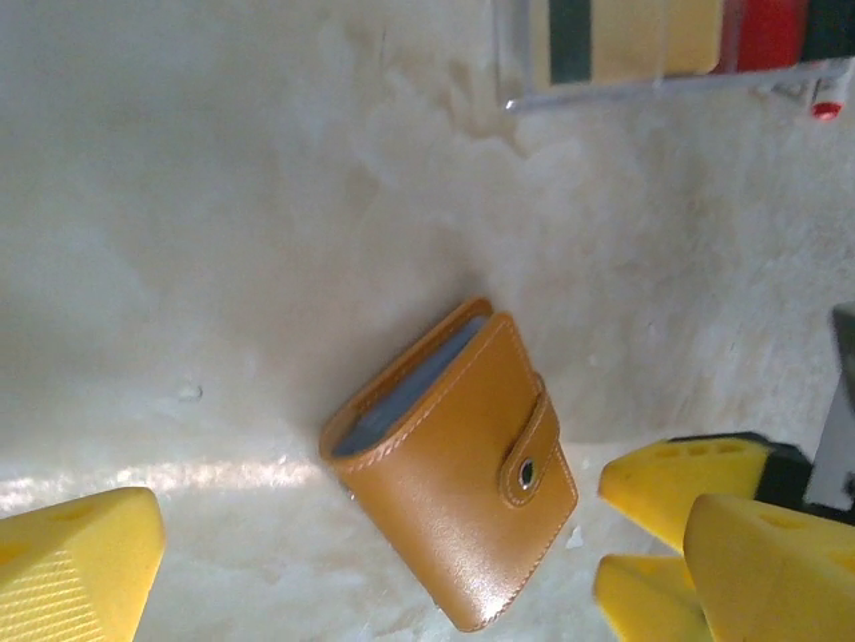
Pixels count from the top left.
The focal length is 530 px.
Q: Jaw opening for the card holder at pixel x=446, y=448? Give it in cm. Roughly is fine.
A: Looks like 7cm.
Q: what is distance of the card holder at pixel x=446, y=448 to the camera
Give it in cm. Roughly is fine.
A: I'd say 16cm.
